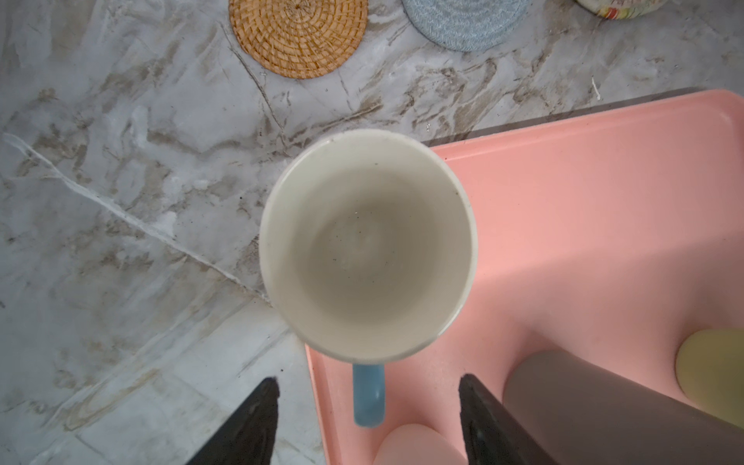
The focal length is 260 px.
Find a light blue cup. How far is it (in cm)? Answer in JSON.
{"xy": [366, 246], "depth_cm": 19.6}
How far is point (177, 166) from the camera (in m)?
0.201
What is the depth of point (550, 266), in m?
0.209
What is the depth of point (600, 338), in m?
0.209
